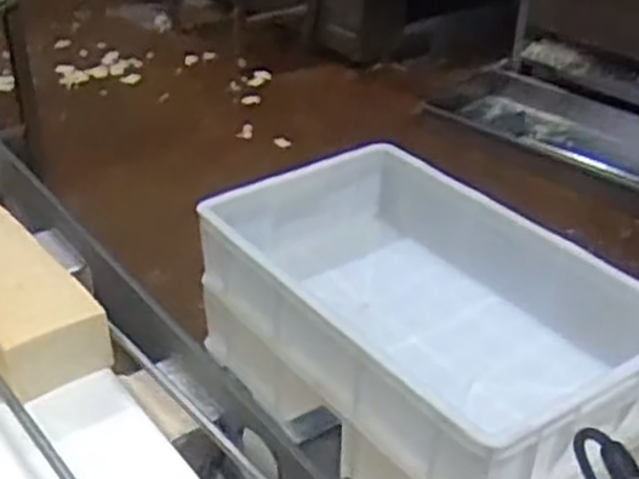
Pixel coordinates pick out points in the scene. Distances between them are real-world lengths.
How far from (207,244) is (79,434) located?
80.4cm

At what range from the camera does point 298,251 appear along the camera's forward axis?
153.0 cm

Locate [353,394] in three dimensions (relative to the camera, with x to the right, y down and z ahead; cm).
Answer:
(4.7, 21.4, 122.9)

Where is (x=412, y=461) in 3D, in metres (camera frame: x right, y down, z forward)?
(0.128, 0.306, 1.229)

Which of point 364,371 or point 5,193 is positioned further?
point 364,371

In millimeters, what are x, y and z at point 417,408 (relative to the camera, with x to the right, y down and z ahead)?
(128, 221, 1170)

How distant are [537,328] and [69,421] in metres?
0.89

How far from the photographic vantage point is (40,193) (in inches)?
34.26

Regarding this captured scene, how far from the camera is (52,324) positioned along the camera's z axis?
0.62 meters

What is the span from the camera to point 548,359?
1.31 metres

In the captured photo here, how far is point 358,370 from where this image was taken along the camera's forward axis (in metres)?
1.19

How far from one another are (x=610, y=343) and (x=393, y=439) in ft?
1.14

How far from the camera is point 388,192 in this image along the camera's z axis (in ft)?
5.14

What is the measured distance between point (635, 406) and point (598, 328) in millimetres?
133

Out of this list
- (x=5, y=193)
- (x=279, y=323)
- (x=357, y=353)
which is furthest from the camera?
(x=279, y=323)

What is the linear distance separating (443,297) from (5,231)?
0.84 meters

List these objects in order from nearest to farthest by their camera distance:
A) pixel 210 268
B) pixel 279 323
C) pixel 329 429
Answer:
pixel 329 429, pixel 279 323, pixel 210 268

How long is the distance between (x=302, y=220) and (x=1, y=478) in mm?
976

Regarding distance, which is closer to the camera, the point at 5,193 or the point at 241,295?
the point at 5,193

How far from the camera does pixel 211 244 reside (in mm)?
1422

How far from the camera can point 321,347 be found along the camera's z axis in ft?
4.03

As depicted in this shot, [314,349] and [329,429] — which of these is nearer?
[329,429]

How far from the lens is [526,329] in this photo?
137.7 cm
